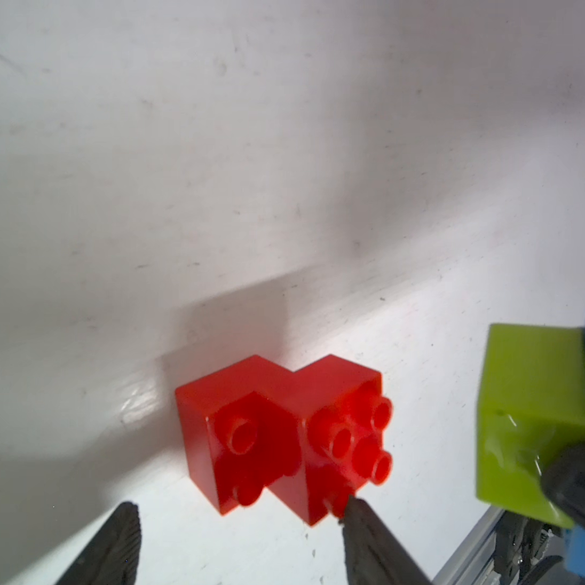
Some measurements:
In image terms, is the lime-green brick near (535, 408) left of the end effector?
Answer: No.
